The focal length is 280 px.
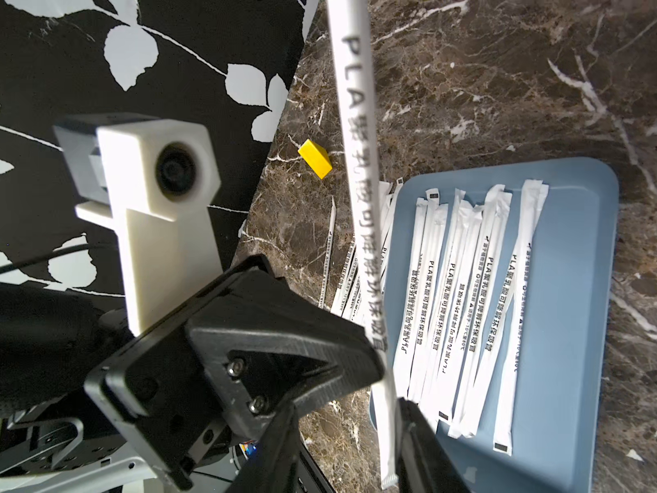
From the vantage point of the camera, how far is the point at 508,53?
0.298 metres

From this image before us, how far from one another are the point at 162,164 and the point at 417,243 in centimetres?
28.2

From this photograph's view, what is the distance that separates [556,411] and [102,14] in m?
0.738

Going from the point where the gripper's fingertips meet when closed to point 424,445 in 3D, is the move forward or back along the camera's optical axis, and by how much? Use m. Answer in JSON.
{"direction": "back", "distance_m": 0.025}

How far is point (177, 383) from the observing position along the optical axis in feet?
0.359

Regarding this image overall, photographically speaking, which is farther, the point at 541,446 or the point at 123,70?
the point at 123,70

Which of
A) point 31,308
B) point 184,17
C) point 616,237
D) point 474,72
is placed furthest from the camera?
point 184,17

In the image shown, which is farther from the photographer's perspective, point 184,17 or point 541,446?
point 184,17

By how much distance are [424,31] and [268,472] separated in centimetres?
47.4

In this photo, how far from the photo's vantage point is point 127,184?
0.095 meters

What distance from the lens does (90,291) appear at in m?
0.584

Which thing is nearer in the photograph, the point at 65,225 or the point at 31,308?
the point at 31,308

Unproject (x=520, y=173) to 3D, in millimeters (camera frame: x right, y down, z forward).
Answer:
(178, -62, 246)

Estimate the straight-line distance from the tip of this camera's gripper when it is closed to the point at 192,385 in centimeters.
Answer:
6.4

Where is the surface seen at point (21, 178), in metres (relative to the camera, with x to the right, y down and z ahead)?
(-0.483, -0.100, 0.467)

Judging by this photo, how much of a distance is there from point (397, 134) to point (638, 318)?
1.003 ft

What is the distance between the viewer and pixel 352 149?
6.1 centimetres

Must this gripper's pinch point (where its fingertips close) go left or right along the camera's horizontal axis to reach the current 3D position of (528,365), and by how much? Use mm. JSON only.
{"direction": "right", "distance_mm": 176}

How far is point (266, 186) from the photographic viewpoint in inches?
23.28

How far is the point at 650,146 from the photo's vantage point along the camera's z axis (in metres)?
0.209

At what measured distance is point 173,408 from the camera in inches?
4.26

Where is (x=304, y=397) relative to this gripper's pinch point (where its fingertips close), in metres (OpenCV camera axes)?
(-0.015, 0.003, 0.015)

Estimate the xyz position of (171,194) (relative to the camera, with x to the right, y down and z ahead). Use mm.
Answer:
(-56, -17, 103)

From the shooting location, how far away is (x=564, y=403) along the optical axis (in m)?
0.217

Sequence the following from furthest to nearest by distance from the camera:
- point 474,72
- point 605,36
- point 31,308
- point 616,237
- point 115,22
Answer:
point 115,22, point 474,72, point 605,36, point 616,237, point 31,308

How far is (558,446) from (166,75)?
704 millimetres

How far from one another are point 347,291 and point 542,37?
34.5cm
